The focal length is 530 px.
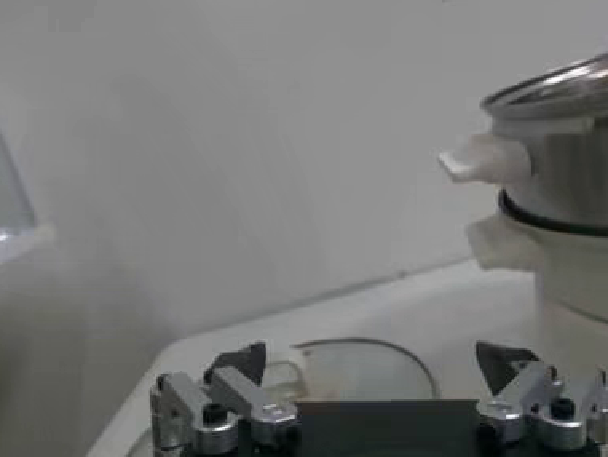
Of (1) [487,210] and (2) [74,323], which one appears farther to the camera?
(2) [74,323]

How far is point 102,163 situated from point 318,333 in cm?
35.8

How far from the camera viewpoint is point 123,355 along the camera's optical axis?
0.766 m

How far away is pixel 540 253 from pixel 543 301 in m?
0.048

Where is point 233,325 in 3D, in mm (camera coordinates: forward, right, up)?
(740, -96, -134)

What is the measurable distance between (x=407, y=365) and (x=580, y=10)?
1.545 ft

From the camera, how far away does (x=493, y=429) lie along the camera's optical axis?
0.469ft

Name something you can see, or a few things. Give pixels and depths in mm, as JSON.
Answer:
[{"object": "cover", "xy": [340, 363], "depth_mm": 523}]

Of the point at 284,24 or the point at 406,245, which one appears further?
the point at 406,245

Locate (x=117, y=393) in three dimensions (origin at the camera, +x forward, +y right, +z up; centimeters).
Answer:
(78.2, -27.0, -24.0)

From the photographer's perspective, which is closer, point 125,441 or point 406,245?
point 125,441

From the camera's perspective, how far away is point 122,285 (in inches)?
29.12

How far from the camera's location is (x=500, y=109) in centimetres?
30.9

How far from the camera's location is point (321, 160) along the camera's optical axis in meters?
0.674

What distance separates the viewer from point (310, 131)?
2.187ft

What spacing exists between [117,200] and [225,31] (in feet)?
0.855

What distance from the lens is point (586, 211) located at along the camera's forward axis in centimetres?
26.3

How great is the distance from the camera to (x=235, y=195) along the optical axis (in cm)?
69.5
